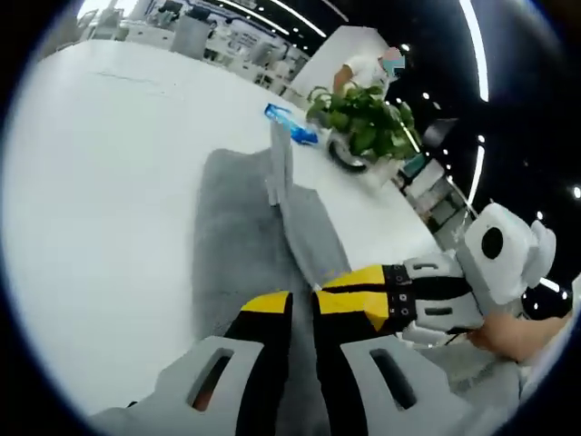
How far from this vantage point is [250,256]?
5.78 inches

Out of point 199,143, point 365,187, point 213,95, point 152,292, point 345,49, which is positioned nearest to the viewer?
point 152,292

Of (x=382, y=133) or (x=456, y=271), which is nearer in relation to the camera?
(x=456, y=271)

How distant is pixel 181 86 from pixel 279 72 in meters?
3.057

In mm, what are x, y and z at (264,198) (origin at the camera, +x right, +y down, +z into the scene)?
(-33, -14, 188)

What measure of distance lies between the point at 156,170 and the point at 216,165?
0.229 feet

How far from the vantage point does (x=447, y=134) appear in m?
1.305

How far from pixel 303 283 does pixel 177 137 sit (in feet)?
0.767

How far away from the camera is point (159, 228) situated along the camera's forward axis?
12.1cm

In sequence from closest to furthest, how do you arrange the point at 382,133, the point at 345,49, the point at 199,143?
1. the point at 199,143
2. the point at 382,133
3. the point at 345,49

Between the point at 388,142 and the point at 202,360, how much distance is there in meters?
0.596

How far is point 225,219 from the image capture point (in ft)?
0.518

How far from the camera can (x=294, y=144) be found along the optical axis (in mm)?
465

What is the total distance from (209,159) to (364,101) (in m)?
0.507

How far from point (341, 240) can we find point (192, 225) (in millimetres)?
213

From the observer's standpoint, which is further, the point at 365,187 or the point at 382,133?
the point at 365,187

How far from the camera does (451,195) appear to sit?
4409mm

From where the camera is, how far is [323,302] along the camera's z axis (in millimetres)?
97

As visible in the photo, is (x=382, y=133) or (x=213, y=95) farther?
(x=382, y=133)

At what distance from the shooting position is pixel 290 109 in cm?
82.6

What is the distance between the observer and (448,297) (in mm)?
109

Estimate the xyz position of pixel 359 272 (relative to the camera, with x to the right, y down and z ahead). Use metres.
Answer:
(0.047, 0.047, 0.140)

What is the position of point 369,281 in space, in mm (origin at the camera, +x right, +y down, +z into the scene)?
(52, 51, 129)
